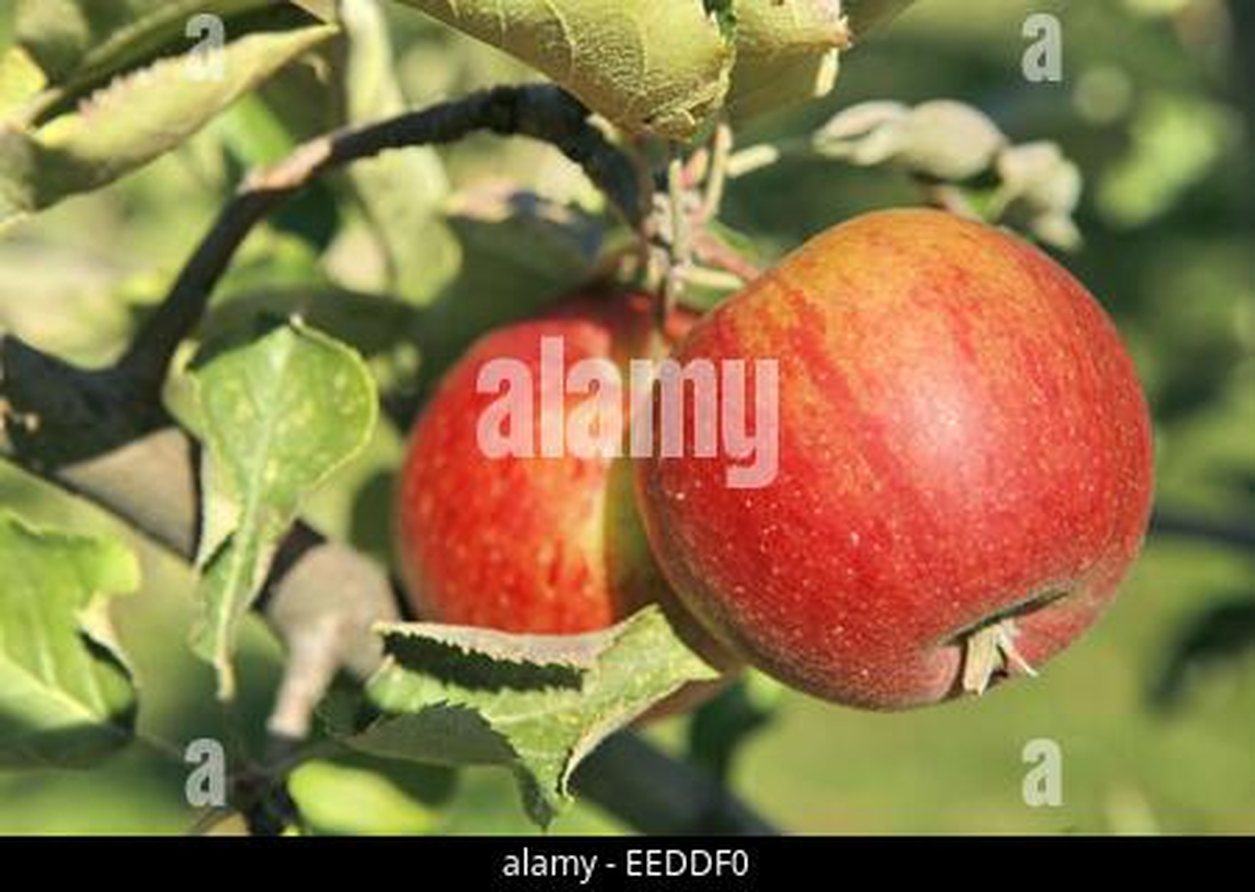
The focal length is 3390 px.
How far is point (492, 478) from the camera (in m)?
0.536
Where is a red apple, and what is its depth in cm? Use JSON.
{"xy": [910, 466], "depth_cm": 47.2}
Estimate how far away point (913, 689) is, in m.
0.499
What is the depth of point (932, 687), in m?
0.500
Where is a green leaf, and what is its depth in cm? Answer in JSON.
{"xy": [514, 698], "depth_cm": 50.0}
